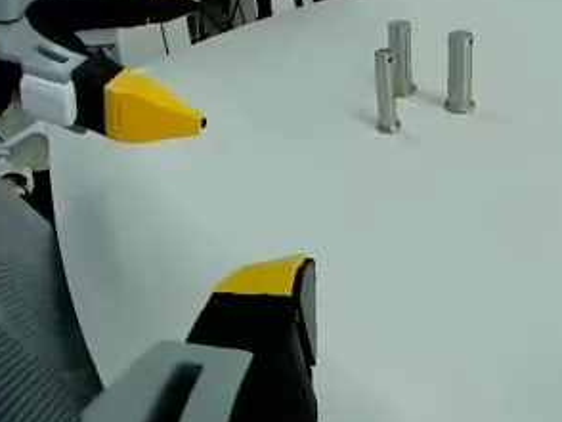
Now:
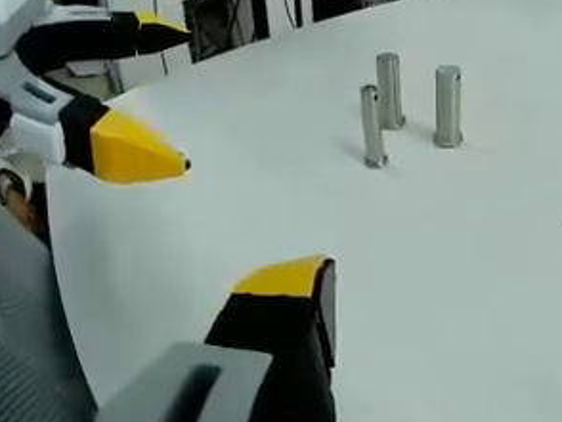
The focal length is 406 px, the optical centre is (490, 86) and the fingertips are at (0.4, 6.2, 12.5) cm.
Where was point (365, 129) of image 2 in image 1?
[378, 94]
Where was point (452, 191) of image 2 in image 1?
[465, 154]
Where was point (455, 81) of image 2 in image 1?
[468, 45]
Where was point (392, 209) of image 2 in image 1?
[405, 174]
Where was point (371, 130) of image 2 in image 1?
[385, 95]
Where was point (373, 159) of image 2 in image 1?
[386, 124]
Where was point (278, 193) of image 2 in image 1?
[289, 160]
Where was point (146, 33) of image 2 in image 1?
[158, 1]
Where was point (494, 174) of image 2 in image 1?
[505, 139]
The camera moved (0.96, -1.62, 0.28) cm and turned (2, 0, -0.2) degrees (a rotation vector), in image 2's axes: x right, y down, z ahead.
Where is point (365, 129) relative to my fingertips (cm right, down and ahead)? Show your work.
Same point in image 1: (378, 94)
Lens distortion: too large to triangulate
Estimated depth: about 28.9 cm
Right of the camera: about -9.3 cm
Down from the camera: about 3.2 cm
From the fingertips = (right, down, depth) - fingertips = (-9.3, 3.2, 28.9) - (0.4, 6.2, 12.5) = (-9.7, -3.0, 16.4) cm
Between the fingers? no
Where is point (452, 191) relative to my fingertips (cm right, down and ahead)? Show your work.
Same point in image 1: (465, 154)
Lens distortion: too large to triangulate
Estimated depth: about 27.5 cm
Right of the camera: about -2.7 cm
Down from the camera: about 7.3 cm
From the fingertips = (right, down, depth) - fingertips = (-2.7, 7.3, 27.5) - (0.4, 6.2, 12.5) = (-3.1, 1.1, 15.0) cm
Between the fingers? no
